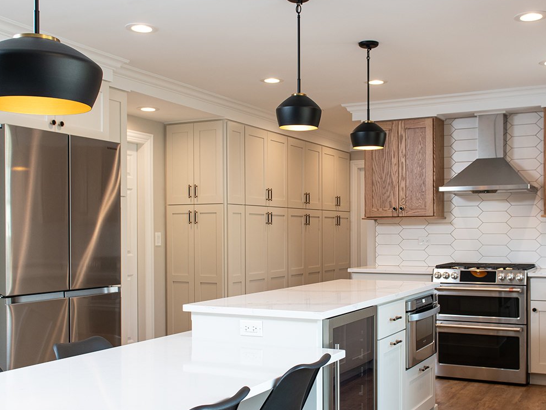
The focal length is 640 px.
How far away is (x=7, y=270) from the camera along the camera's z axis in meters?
3.57

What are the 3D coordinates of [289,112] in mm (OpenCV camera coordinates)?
(83, -453, 3208)

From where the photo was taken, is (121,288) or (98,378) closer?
(98,378)

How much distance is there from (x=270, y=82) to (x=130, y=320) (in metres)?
2.42

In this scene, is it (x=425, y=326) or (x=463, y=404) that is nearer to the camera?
(x=425, y=326)

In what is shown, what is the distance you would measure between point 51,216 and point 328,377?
200 centimetres

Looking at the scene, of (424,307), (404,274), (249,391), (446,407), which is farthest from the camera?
(404,274)

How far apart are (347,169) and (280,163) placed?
1769 millimetres

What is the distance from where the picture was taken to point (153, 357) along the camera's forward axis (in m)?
2.33

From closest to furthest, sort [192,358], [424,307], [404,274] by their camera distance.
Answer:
[192,358] < [424,307] < [404,274]

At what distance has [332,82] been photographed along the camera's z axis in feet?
16.9

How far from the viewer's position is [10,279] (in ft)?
11.7

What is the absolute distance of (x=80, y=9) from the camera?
11.7ft

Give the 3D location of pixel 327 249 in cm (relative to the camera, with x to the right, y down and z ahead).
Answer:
(66, 53, 762)

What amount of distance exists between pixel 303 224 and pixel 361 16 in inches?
146

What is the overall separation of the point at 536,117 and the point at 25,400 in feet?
16.9

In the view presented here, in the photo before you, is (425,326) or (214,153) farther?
(214,153)

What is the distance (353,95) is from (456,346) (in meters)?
2.33

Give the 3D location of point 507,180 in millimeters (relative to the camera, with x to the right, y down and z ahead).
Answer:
(2026, -207, 5463)

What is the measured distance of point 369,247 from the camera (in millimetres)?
7709

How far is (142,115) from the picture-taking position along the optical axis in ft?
19.2

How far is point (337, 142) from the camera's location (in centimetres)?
794

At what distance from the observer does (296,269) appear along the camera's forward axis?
690 cm
